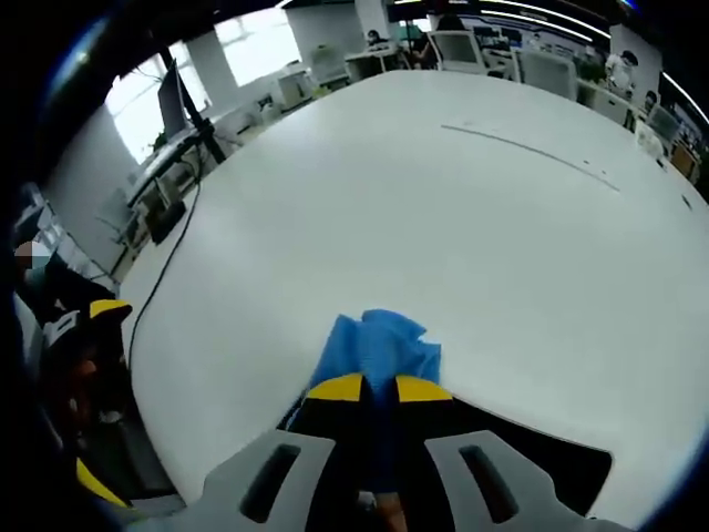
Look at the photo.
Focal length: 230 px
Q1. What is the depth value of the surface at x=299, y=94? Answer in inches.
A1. 125.2

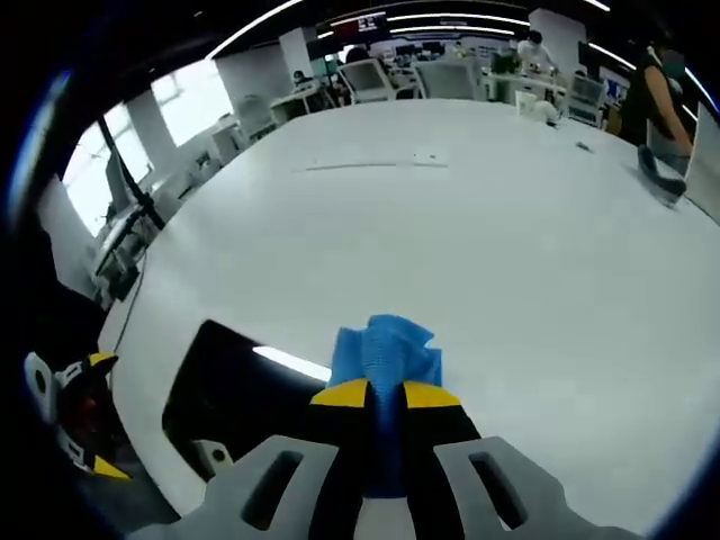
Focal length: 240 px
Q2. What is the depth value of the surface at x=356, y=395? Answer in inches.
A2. 3.5

